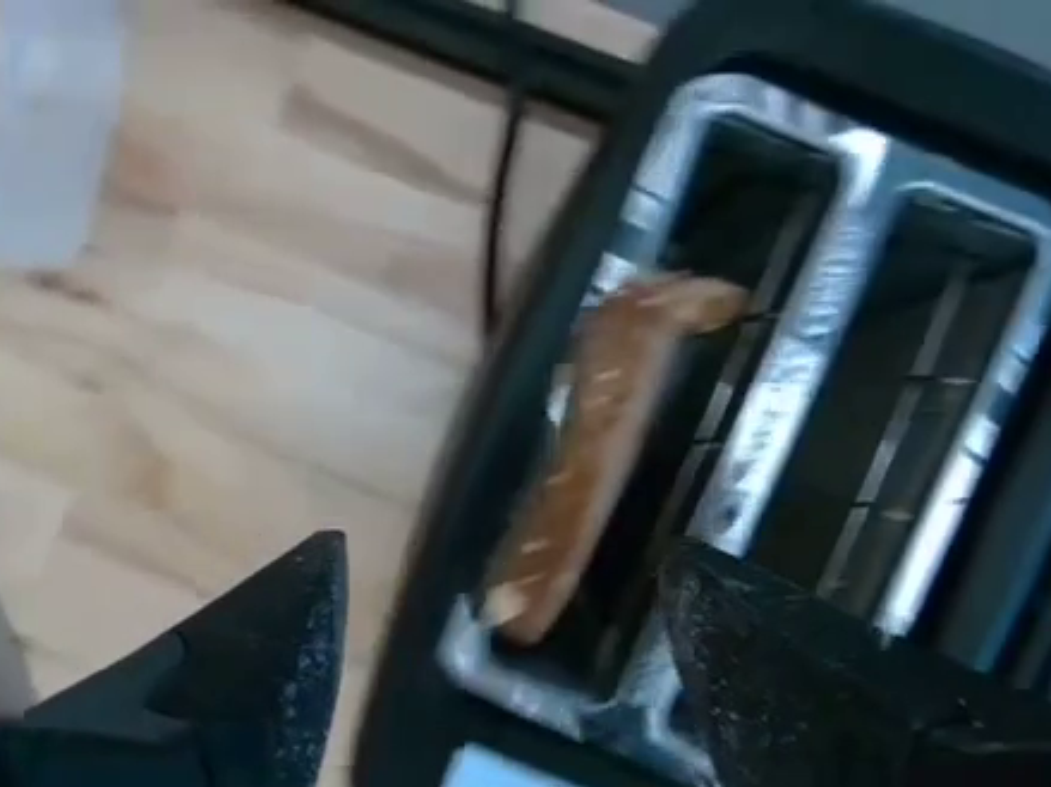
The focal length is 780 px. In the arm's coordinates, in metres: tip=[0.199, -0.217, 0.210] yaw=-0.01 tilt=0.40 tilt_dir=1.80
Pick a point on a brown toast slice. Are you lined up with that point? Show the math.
Brown toast slice: pixel (602, 460)
Going straight down, the gripper lands at: (512, 526)
Offset right in the image ≈ 0.020 m
Offset up in the image ≈ 0.015 m
Image right, in the arm's axes = (cos(yaw), sin(yaw)) = (cos(-0.01), sin(-0.01)) = (1.000, -0.010)
Image up, in the arm's axes = (-sin(yaw), cos(yaw)) = (0.010, 1.000)
Move = offset right × image right + offset up × image up = 0.020 × (1.000, -0.010) + 0.015 × (0.010, 1.000) = (0.020, 0.015) m
New position = tip + move = (0.199, -0.217) + (0.020, 0.015) = (0.219, -0.202) m
Distance to move = √(0.020² + 0.015²) = 0.025 m
Lined up (within 0.02 m)? 0.025 ≥ 0.02, so no
